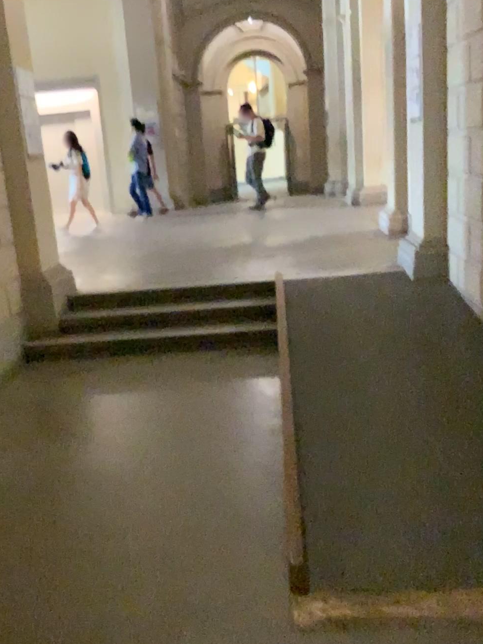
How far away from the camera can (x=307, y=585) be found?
2.69 meters

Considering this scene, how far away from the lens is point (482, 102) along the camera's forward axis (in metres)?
4.82

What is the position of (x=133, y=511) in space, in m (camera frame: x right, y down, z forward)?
(-0.47, 0.83, 3.42)

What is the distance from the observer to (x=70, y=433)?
448 cm

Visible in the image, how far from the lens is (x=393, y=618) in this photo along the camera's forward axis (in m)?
2.49

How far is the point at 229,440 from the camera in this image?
165 inches

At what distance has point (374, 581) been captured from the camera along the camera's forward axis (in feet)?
8.81

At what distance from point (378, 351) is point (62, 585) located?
2584mm

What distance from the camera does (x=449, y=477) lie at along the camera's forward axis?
3324 mm

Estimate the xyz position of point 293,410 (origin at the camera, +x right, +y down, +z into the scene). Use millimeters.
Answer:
(260, 451, 4012)

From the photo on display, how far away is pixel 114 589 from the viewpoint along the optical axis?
279 centimetres

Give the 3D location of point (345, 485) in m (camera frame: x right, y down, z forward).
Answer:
(0.43, 0.69, 3.32)

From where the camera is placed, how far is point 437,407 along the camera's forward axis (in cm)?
398
